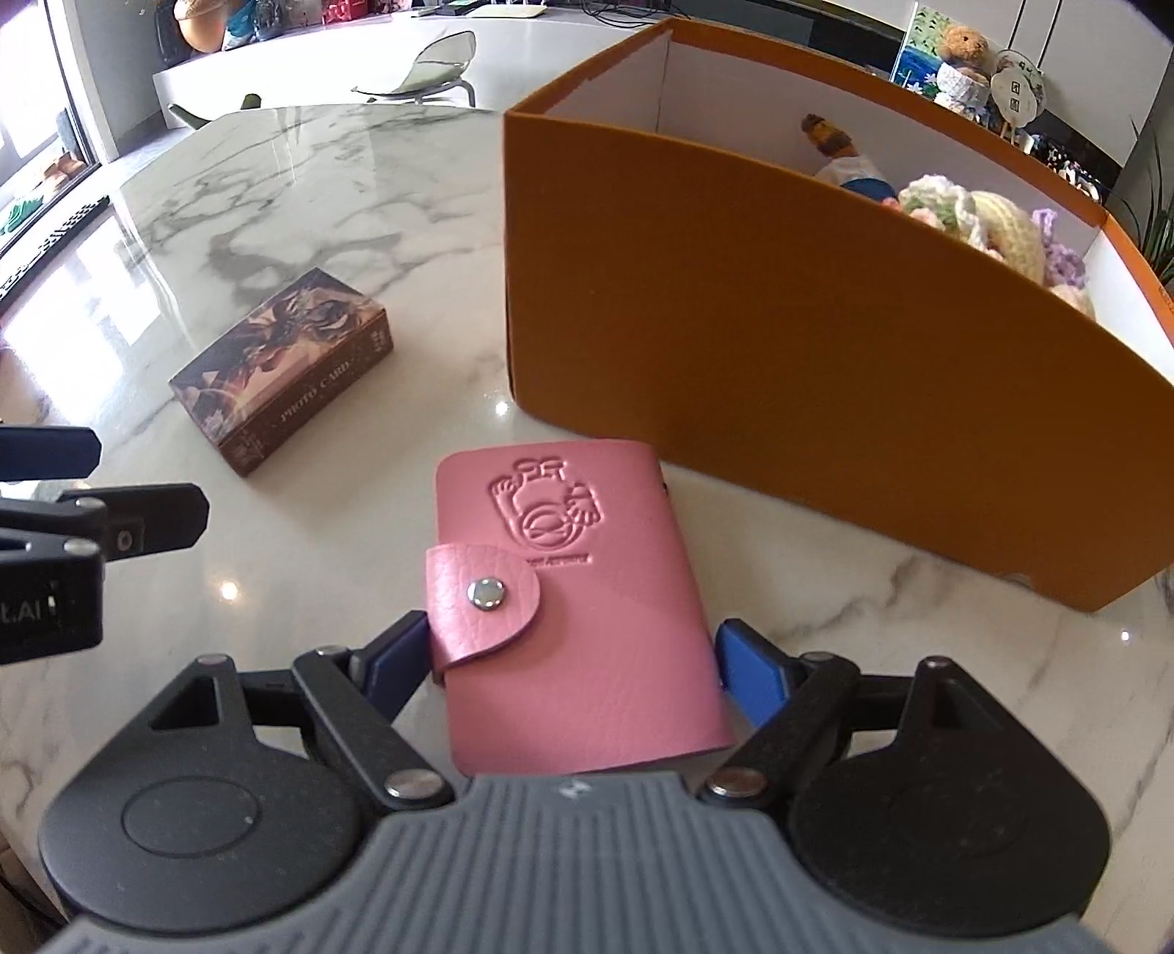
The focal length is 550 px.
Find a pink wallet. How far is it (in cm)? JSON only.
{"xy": [572, 650], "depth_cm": 11.9}
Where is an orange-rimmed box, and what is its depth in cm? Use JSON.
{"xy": [706, 303], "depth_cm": 13.6}
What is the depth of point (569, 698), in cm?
11.2
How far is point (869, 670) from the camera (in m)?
0.162
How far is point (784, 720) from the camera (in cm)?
7.2
